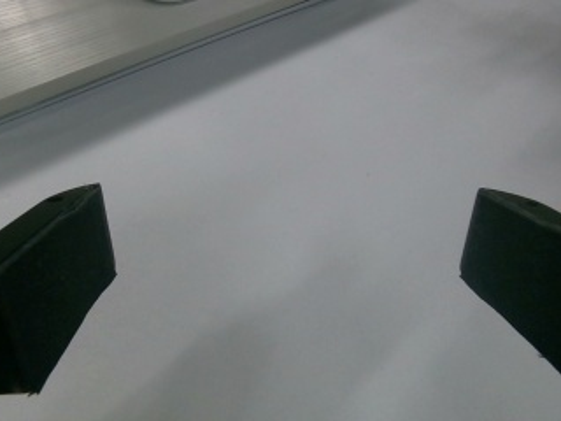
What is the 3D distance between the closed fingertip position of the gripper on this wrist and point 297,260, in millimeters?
61

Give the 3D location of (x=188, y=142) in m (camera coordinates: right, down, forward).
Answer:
(-0.050, -0.037, 0.206)

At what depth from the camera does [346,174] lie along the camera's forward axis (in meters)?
0.204

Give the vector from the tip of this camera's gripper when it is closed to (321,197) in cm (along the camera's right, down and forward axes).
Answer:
(1.6, -0.9, 8.1)

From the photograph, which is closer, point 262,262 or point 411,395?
point 411,395

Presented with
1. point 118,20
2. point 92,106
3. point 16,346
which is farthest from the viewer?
point 118,20

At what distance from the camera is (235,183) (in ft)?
0.631

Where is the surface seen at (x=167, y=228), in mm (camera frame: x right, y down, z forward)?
(-52, 8, 172)

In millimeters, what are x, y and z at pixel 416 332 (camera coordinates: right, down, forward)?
(55, 49, 156)

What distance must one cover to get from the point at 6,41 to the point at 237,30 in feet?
0.485

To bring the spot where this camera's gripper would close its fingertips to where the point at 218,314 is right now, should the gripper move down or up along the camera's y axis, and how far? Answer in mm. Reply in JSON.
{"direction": "down", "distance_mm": 40}

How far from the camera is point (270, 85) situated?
0.802ft

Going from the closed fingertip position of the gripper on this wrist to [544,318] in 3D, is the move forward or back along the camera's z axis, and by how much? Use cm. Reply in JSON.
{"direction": "back", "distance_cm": 3.6}

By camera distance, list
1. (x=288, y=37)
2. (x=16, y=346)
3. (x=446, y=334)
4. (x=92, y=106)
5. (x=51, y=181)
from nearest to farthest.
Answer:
(x=16, y=346)
(x=446, y=334)
(x=51, y=181)
(x=92, y=106)
(x=288, y=37)

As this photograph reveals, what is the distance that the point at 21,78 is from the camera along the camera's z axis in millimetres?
202

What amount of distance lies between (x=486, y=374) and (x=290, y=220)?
0.329ft

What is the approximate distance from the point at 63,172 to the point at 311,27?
0.209 metres

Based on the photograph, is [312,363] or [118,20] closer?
[312,363]

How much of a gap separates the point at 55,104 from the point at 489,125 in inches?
10.31

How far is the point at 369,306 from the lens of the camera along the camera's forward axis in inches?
6.31

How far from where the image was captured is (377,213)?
191mm

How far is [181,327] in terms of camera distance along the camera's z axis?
146 mm

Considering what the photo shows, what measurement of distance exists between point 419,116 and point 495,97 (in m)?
0.063

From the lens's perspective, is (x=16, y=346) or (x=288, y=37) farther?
(x=288, y=37)

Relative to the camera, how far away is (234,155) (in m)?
0.204

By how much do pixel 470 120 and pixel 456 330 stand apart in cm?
14.4

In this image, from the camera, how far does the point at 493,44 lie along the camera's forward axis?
0.303 meters
